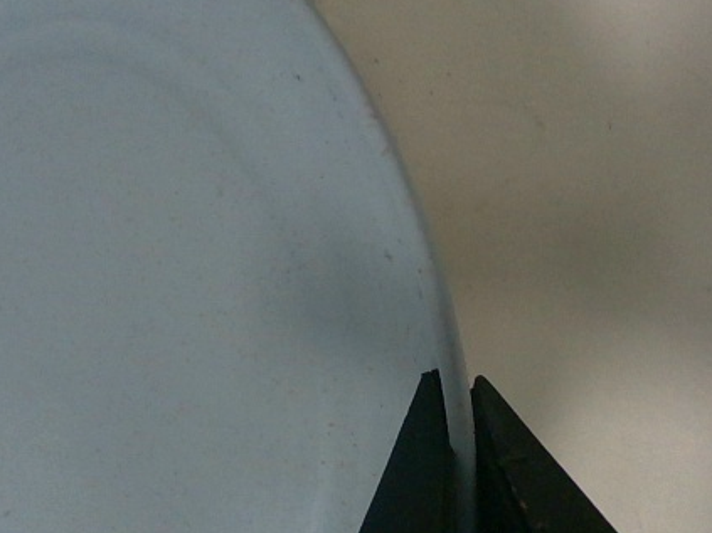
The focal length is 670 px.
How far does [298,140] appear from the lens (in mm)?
118

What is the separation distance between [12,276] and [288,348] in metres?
0.071

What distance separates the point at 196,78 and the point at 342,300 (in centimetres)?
5.1

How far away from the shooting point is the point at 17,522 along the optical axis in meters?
0.157

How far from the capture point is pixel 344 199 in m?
0.116

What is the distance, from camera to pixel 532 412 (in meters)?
0.143

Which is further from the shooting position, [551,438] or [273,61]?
[551,438]

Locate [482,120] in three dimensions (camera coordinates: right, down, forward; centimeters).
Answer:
(2.8, -3.3, 14.9)

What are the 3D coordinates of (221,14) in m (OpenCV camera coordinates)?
(-0.024, -0.046, 0.120)

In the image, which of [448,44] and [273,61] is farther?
[448,44]

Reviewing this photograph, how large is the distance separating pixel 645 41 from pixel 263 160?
0.084 metres

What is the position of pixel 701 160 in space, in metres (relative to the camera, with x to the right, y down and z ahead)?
(0.070, -0.022, 0.134)

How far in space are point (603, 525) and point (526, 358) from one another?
0.249 feet

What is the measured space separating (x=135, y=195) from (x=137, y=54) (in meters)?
0.028

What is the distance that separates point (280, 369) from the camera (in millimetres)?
125

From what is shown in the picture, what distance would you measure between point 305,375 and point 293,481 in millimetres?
20

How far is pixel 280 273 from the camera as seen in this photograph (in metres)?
0.124

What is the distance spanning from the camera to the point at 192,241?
0.428 feet

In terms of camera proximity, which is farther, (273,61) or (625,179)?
(625,179)

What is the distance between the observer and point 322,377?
122mm

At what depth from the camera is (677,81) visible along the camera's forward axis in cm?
13.5
